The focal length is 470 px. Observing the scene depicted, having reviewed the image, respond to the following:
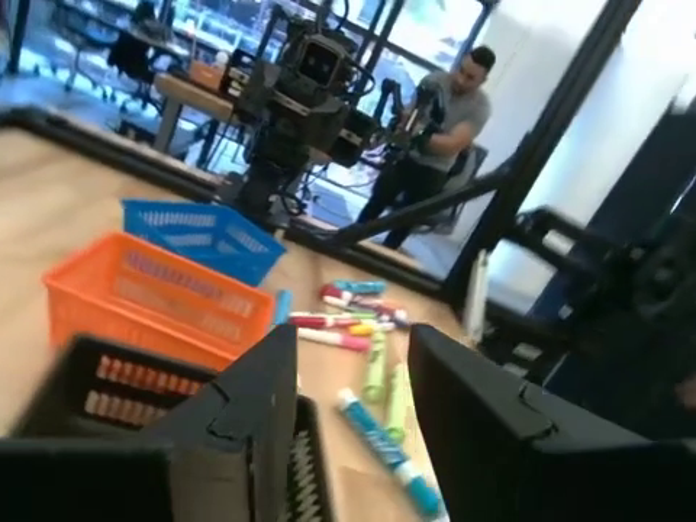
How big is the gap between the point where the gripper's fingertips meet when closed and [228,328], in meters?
0.332

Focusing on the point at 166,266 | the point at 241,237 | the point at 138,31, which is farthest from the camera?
the point at 138,31

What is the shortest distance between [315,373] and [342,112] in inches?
11.54

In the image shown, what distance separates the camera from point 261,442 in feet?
0.214

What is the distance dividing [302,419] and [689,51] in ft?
12.210

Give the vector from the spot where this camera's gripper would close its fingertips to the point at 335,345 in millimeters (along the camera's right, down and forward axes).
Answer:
(-16, 71, 394)

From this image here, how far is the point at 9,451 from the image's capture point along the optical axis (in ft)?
0.108

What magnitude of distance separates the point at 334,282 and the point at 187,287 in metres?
0.272

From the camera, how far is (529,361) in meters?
0.841

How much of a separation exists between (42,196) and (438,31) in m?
3.303

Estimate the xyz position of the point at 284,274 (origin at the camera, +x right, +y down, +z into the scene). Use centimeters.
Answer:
(-8.4, 1.8, 61.2)

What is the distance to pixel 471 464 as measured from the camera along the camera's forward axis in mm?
76

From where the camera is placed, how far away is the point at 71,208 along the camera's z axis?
1.662 feet

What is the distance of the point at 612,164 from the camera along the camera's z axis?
3376 millimetres

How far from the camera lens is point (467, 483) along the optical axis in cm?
7.8

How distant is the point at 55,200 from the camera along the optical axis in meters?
0.504

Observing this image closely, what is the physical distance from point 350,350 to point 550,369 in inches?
19.55

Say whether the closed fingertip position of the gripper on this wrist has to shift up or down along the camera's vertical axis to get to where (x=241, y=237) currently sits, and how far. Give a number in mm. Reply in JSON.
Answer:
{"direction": "up", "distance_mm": 49}

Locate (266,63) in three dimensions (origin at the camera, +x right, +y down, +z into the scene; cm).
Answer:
(-9.2, -22.1, 52.0)

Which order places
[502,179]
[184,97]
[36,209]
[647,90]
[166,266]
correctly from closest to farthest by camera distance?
[166,266]
[36,209]
[502,179]
[184,97]
[647,90]

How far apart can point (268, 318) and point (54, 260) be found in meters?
0.203

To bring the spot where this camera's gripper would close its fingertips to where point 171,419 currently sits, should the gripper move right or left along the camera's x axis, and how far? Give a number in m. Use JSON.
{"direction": "left", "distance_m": 0.026}

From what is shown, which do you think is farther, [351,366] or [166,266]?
[351,366]

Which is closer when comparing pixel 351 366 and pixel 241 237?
pixel 351 366

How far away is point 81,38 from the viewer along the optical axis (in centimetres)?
360.0

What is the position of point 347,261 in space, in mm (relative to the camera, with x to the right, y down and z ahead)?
(-3, 1, 761)

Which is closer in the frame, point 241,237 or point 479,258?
point 241,237
